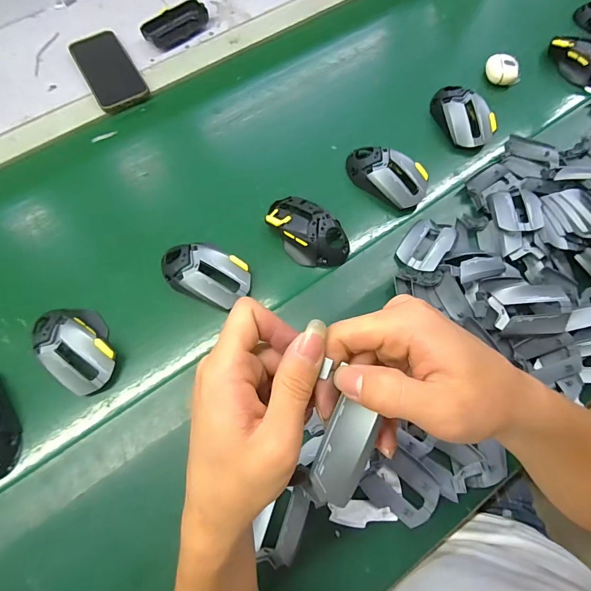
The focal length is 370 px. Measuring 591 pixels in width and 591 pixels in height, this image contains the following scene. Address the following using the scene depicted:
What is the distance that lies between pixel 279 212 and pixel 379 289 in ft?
0.533

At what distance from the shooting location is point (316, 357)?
0.197 meters

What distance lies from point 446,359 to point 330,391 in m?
0.061

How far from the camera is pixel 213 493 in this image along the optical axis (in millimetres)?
185

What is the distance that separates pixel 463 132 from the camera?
0.530 meters

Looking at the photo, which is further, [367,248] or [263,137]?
[263,137]

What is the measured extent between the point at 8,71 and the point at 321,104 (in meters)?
0.494

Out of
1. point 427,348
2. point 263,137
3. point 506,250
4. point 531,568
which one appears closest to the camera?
point 427,348

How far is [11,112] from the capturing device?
560 millimetres

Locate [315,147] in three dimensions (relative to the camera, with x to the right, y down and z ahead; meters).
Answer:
(0.029, -0.220, 0.553)

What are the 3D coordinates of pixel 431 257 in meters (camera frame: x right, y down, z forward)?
(0.166, -0.047, 0.458)

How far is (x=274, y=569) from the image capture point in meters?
0.363

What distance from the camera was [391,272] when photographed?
472 mm

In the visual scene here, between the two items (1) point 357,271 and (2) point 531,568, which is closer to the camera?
(2) point 531,568

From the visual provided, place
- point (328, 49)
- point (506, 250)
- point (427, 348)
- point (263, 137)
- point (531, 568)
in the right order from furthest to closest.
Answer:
point (328, 49) > point (263, 137) > point (506, 250) > point (531, 568) > point (427, 348)

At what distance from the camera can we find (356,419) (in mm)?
199

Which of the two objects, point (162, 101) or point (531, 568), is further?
point (162, 101)

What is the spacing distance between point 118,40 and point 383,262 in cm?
55.6

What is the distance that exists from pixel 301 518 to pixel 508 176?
0.505 meters

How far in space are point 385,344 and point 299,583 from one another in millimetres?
311

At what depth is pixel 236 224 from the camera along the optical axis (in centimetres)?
50.8

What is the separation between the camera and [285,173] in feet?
1.762

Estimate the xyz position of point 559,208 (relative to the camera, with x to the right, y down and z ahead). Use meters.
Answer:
(0.330, -0.109, 0.465)
